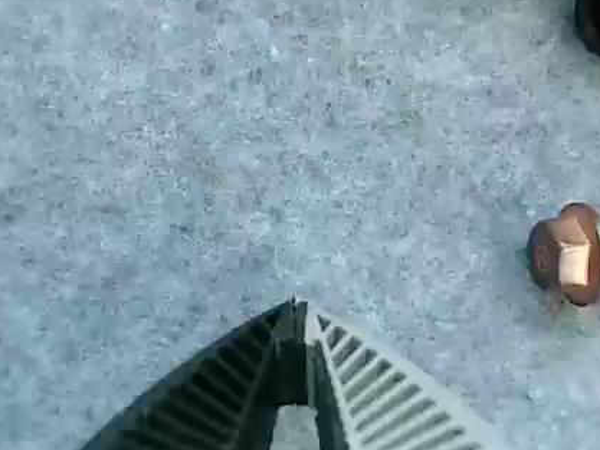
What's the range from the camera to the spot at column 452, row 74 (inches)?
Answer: 5.4 in or so.
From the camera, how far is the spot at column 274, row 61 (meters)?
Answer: Its depth is about 0.138 m.
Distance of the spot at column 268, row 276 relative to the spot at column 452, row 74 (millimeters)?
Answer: It's about 58 mm.
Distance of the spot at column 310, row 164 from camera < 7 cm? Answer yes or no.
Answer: no
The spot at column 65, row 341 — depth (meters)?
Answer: Roughly 0.134 m.
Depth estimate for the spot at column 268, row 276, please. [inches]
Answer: Looks like 5.3 in.
